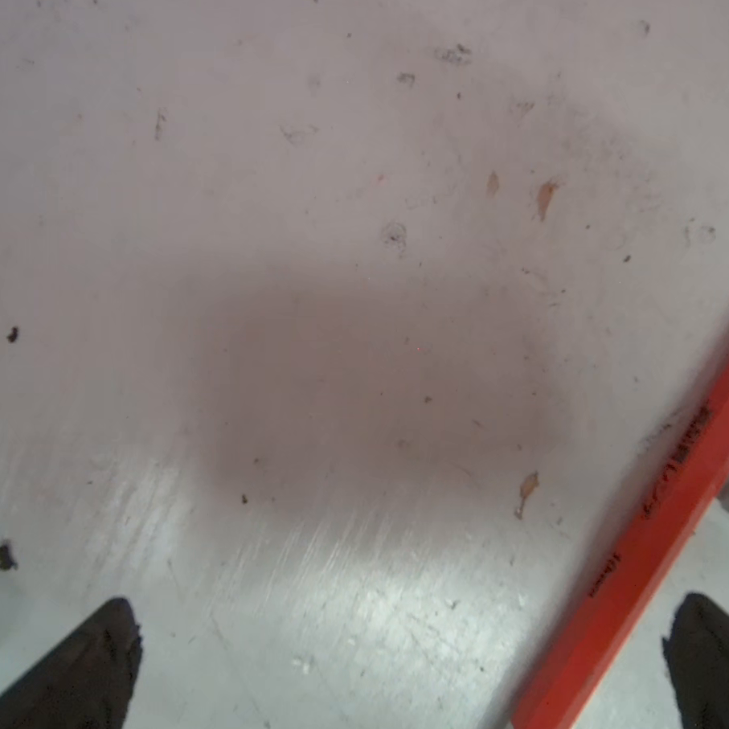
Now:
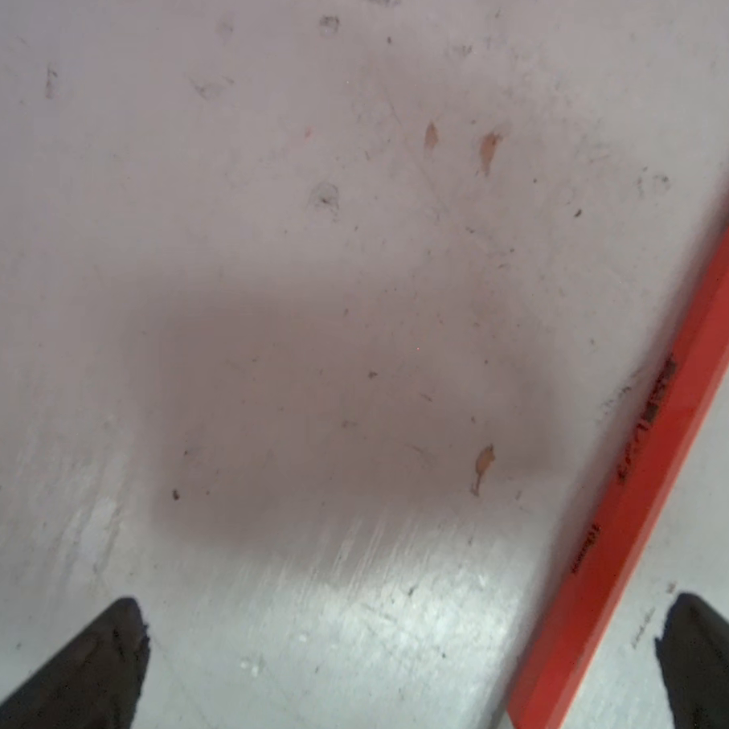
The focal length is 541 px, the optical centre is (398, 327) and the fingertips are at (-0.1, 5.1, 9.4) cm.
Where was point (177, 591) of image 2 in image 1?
[240, 588]
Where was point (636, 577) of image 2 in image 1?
[655, 606]
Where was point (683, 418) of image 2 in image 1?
[715, 460]
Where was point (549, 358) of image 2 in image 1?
[593, 393]
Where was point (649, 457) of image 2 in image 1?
[676, 495]
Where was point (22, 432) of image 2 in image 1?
[114, 434]
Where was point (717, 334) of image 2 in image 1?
out of view
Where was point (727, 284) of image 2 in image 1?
out of view
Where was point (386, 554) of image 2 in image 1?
[432, 568]
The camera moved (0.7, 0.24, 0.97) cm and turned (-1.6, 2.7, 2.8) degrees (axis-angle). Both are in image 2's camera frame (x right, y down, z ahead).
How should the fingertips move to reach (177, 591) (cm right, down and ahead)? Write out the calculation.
Match in image 1: (240, 588)
Lens distortion: small
Corrected for the turn = (240, 588) rotated by (1.6, -2.7, -2.8) degrees = (227, 581)
Disparity in x = 227 − 177 = 50 px
Pixels from centre = 227 − 398 = -171 px
Depth = (focal length × move right − pixels from centre × move ahead) / disparity = (541 × 0.7 − (-171) × 0.97) / 50 = (378.7 − (-165.87)) / 50 = 544.57 / 50 = 10.9 cm
Right of the camera ≈ -4.5 cm
Down from the camera ≈ 5.0 cm
Offset = (right, down, depth) − fingertips = (-4.5, 5.0, 10.9) − (-0.1, 5.1, 9.4) = (-4.4, -0.1, 1.5) cm
Would closing now pinch that exact spot? maybe
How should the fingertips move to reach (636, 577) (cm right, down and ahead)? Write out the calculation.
Match in image 1: (655, 606)
Lens distortion: small, but non-square pixels can throw off triangulation
Estimated depth ≈ 12.8 cm
Right of the camera ≈ 5.6 cm
Down from the camera ≈ 5.6 cm
Offset = (right, down, depth) − fingertips = (5.6, 5.6, 12.8) − (-0.1, 5.1, 9.4) = (5.7, 0.5, 3.4) cm
Would closing now pinch that exact spot? no
